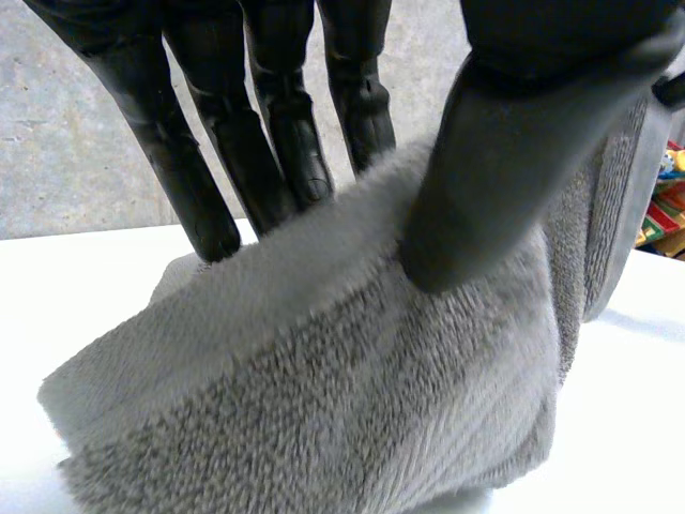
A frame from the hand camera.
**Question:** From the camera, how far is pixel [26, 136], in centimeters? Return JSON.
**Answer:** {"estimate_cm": 50.6}

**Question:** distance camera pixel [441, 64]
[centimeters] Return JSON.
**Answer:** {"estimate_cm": 92.2}

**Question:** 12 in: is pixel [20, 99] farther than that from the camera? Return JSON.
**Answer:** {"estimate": true}

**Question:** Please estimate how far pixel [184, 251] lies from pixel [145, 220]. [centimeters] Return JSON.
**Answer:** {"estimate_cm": 12.2}

